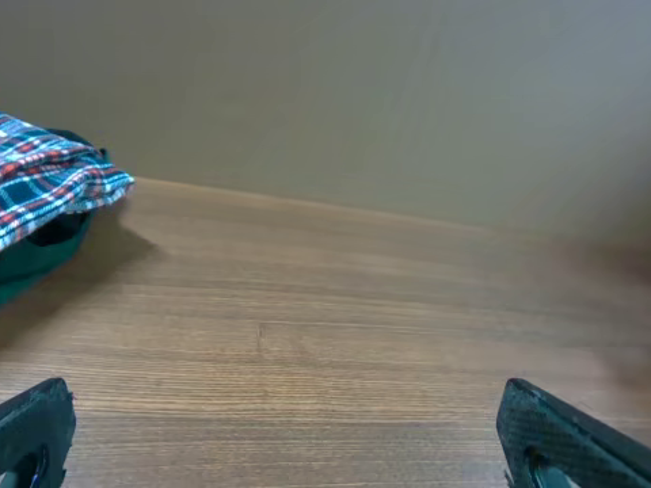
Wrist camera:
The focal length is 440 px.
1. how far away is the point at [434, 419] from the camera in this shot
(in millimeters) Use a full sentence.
The point at [434, 419] has a depth from the camera of 341 mm.
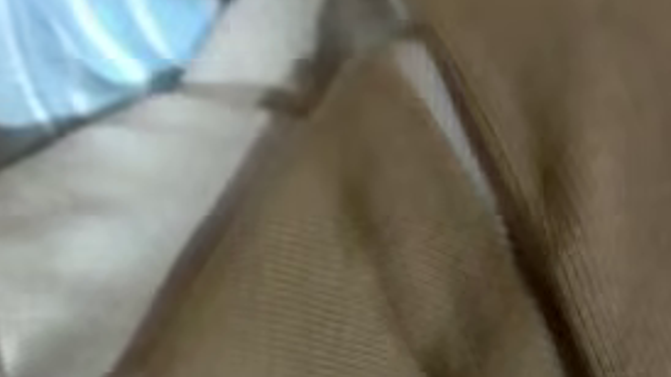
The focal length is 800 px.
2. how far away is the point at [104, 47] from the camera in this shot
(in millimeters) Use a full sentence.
The point at [104, 47] has a depth from the camera of 112 mm.
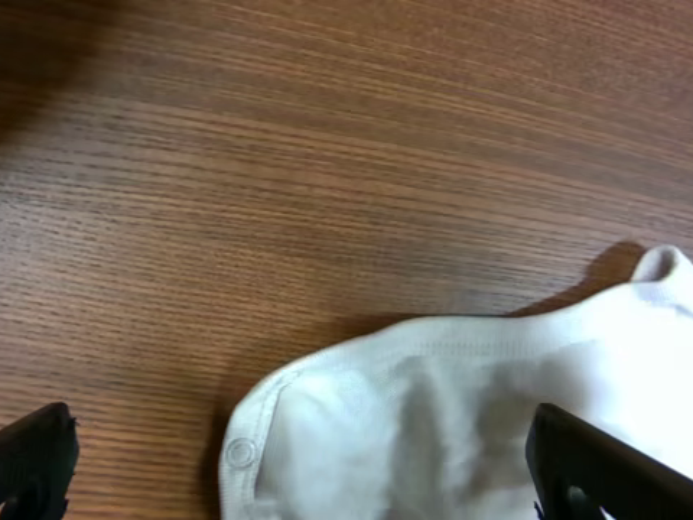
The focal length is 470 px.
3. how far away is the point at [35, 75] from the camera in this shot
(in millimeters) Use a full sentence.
The point at [35, 75] has a depth from the camera of 128 mm.
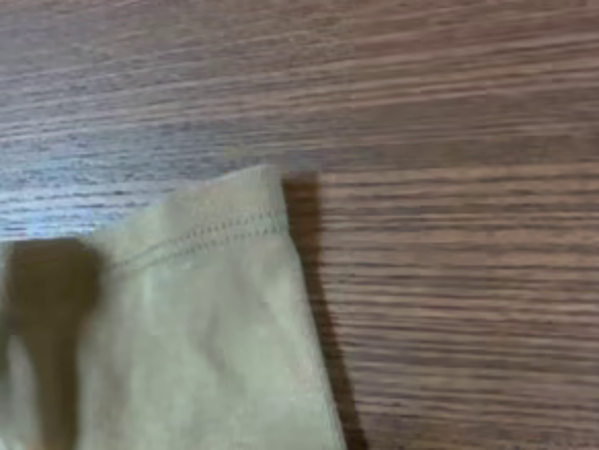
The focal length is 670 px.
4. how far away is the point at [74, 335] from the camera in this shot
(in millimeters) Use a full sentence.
The point at [74, 335] has a depth from the camera of 149 mm.
